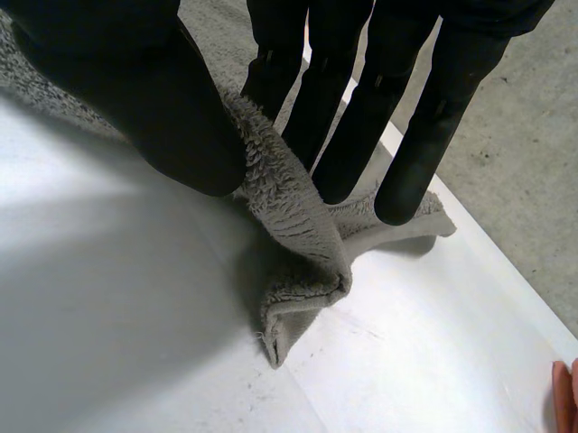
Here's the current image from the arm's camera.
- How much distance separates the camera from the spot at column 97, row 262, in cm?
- 12.4 cm.
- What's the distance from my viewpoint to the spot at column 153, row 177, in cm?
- 16.4 cm.
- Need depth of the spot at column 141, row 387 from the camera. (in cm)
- 10.8 cm.
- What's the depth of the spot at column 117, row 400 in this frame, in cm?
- 10.2 cm.
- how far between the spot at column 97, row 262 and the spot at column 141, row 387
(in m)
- 0.045 m.
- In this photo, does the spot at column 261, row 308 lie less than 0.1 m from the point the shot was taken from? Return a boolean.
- False
